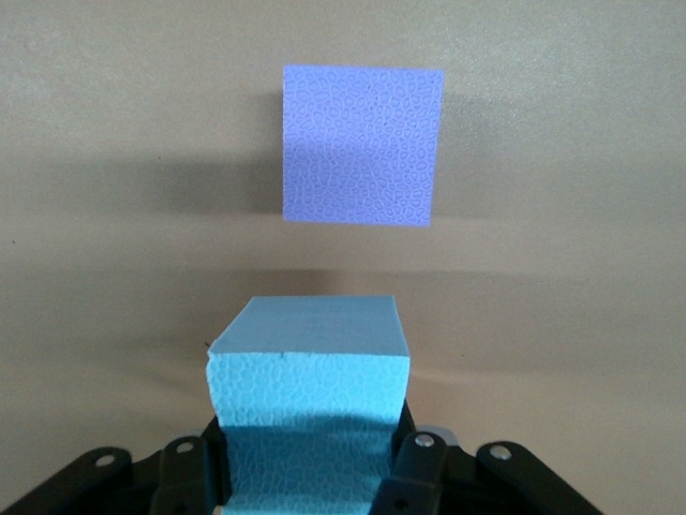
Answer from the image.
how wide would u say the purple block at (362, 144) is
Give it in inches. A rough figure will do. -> About 2 inches, judging by the image.
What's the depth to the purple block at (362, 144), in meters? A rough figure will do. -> The camera is 0.15 meters from the purple block at (362, 144).
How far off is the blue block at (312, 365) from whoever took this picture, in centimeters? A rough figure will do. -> Roughly 12 centimeters from the viewpoint.
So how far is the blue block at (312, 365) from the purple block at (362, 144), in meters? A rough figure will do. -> That's roughly 0.08 meters.
